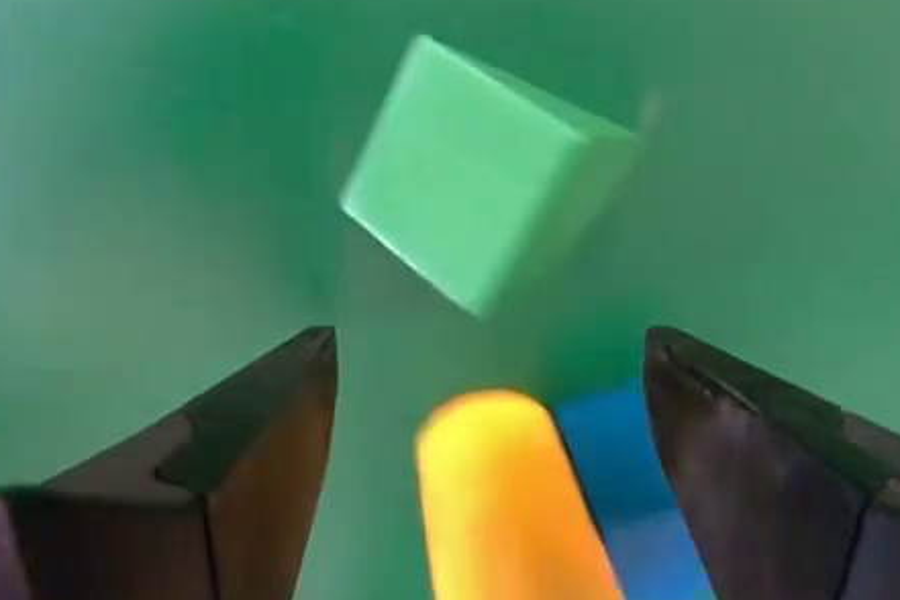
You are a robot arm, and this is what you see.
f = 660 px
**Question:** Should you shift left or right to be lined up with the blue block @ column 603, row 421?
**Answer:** right

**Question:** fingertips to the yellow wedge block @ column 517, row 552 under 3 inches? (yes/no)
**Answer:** yes

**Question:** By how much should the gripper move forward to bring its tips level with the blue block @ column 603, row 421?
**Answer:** 1.0 centimetres

